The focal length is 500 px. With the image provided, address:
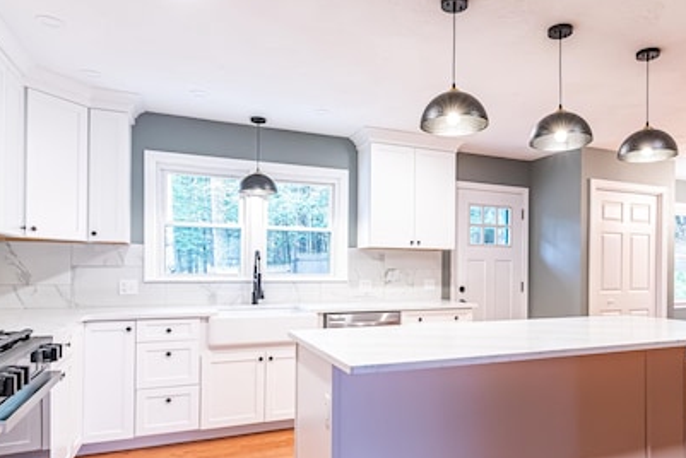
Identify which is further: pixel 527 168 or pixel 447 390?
pixel 527 168

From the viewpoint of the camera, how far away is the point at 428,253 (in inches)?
190

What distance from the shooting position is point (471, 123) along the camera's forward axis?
2210 mm

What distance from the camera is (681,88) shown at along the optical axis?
3147mm

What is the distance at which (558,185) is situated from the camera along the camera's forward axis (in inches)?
196

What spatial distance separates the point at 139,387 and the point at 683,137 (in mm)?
4883

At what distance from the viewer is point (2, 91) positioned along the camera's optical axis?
311 cm

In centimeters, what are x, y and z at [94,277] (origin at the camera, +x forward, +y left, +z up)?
(401, 180, -38)

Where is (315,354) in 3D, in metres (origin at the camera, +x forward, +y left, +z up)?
(2.07, 0.10, -0.52)

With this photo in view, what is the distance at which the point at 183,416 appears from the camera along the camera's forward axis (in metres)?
3.55

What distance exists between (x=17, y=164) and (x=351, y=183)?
240cm

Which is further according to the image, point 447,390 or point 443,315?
point 443,315

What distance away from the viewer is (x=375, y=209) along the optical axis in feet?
14.3

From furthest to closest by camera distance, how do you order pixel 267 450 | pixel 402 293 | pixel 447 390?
pixel 402 293 > pixel 267 450 > pixel 447 390

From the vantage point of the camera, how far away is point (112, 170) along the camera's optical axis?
3847 millimetres

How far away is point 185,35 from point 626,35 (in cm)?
231

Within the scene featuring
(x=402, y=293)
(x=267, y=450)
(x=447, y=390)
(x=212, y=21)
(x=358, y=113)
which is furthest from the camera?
(x=402, y=293)

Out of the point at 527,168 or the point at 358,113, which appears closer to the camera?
the point at 358,113

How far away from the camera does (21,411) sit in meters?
1.80

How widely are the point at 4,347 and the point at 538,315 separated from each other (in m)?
4.59

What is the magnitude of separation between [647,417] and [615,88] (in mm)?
2143

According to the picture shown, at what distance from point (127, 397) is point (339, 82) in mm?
2488

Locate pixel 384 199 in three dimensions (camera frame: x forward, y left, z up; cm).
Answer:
(438, -38, 25)
